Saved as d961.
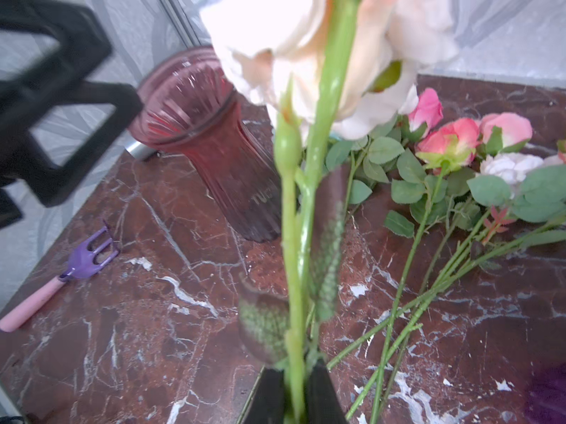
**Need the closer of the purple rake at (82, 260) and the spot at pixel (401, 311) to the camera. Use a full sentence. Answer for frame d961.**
Of the two, the purple rake at (82, 260) and the spot at pixel (401, 311), the one nearest the camera is the spot at pixel (401, 311).

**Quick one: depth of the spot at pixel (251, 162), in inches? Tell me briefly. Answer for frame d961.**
The spot at pixel (251, 162) sits 9.6 inches from the camera.

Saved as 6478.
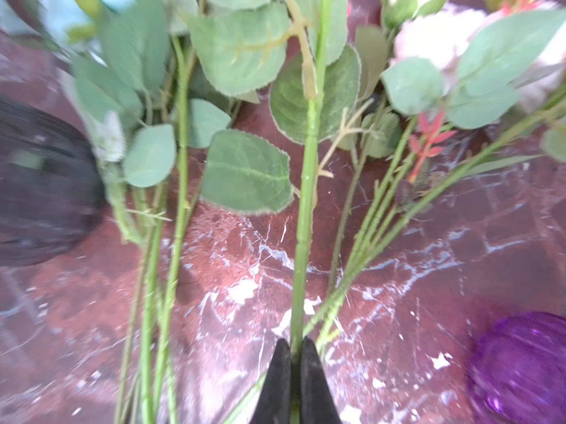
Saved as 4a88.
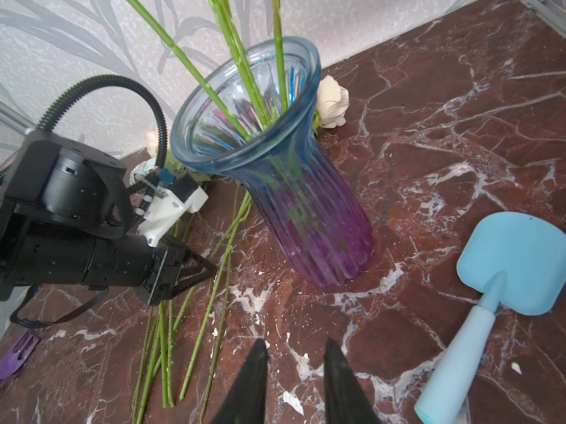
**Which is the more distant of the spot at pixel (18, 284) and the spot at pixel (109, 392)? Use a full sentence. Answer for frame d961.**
Of the spot at pixel (18, 284) and the spot at pixel (109, 392), the more distant from the viewpoint is the spot at pixel (18, 284).

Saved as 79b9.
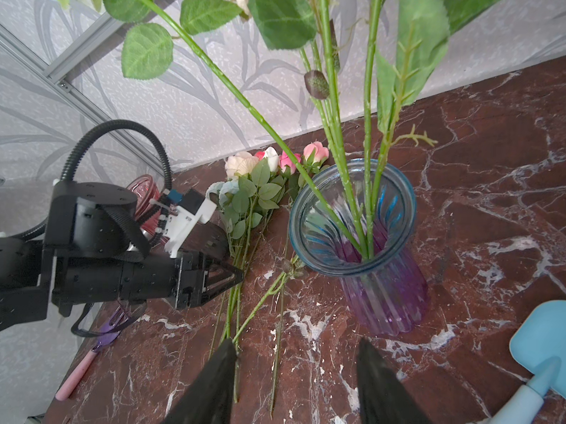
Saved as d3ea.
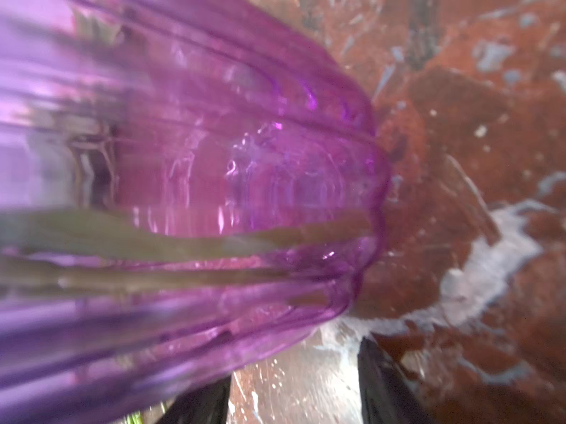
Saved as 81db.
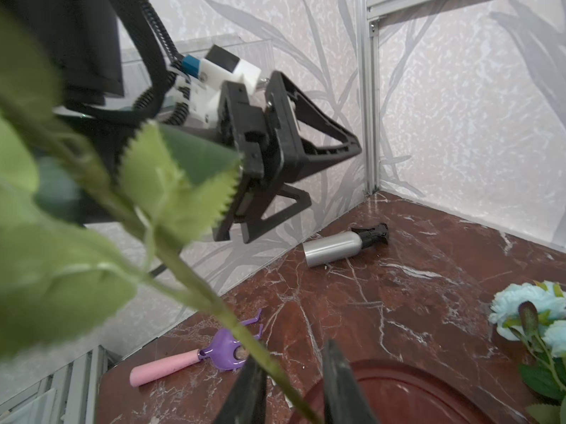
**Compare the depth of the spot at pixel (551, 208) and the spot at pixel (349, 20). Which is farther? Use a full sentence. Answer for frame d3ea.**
Checking the spot at pixel (551, 208) against the spot at pixel (349, 20), the farther from the camera turns out to be the spot at pixel (349, 20).

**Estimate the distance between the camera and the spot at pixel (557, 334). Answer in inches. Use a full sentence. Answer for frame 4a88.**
The spot at pixel (557, 334) lies at roughly 7.4 inches from the camera.

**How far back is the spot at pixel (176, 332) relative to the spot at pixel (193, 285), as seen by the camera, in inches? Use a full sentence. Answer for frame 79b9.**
The depth offset of the spot at pixel (176, 332) relative to the spot at pixel (193, 285) is 7.9 inches.

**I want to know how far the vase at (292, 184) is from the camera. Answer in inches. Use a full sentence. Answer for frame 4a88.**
Along the camera's viewing axis, the vase at (292, 184) is 6.3 inches out.

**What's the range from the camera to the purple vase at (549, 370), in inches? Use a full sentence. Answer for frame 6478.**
The range from the camera to the purple vase at (549, 370) is 4.9 inches.

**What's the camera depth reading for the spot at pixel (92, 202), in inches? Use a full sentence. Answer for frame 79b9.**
In camera coordinates, the spot at pixel (92, 202) has a depth of 9.6 inches.

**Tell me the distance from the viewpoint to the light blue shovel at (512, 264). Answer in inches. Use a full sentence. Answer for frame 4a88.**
The depth of the light blue shovel at (512, 264) is 8.4 inches.

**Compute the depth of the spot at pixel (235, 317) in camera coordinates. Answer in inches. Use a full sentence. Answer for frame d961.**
From the lens, the spot at pixel (235, 317) is about 12.8 inches away.

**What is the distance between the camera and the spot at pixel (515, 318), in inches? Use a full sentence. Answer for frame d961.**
The picture puts the spot at pixel (515, 318) at a depth of 9.7 inches.

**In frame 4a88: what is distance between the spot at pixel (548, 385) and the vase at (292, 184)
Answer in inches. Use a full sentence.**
The distance of the spot at pixel (548, 385) from the vase at (292, 184) is about 9.8 inches.

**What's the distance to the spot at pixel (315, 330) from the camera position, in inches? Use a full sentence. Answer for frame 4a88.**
Relative to the camera, the spot at pixel (315, 330) sits at a depth of 10.7 inches.

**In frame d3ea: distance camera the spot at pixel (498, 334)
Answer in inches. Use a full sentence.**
The distance between the lens and the spot at pixel (498, 334) is 2.7 inches.

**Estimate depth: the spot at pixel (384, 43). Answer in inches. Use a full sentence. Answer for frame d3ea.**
The estimated depth of the spot at pixel (384, 43) from the camera is 3.5 inches.

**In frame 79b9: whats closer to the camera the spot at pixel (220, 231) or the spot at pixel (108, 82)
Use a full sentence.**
Between the spot at pixel (220, 231) and the spot at pixel (108, 82), the one closer to the camera is the spot at pixel (220, 231).

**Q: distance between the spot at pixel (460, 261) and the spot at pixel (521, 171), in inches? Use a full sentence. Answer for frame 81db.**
The distance separating the spot at pixel (460, 261) and the spot at pixel (521, 171) is roughly 7.4 inches.

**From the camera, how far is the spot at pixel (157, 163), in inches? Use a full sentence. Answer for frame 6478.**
From the lens, the spot at pixel (157, 163) is about 6.2 inches away.

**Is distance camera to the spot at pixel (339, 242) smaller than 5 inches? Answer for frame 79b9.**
No.

